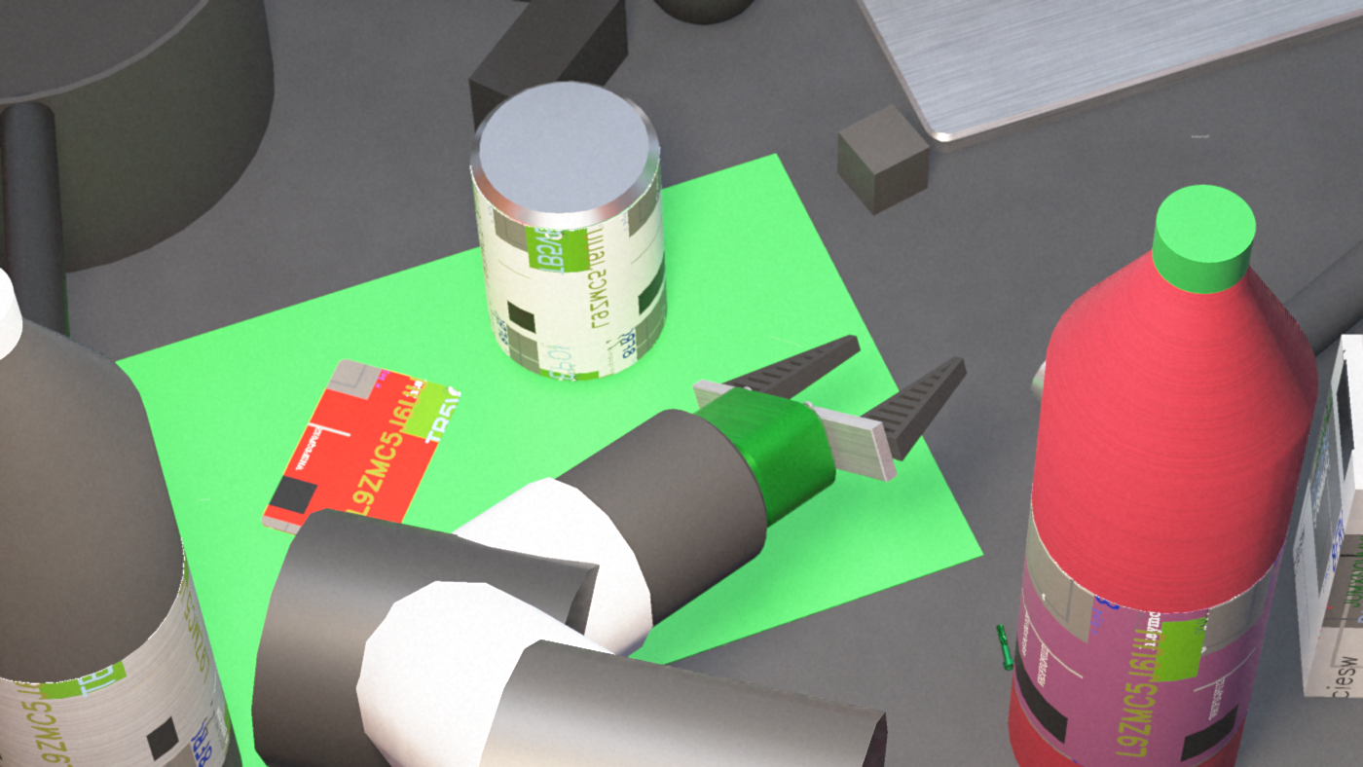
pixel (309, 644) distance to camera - 1.11 meters
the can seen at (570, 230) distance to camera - 1.29 meters
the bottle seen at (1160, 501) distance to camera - 1.07 meters
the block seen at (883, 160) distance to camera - 1.41 meters
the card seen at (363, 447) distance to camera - 1.36 meters
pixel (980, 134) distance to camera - 1.44 meters
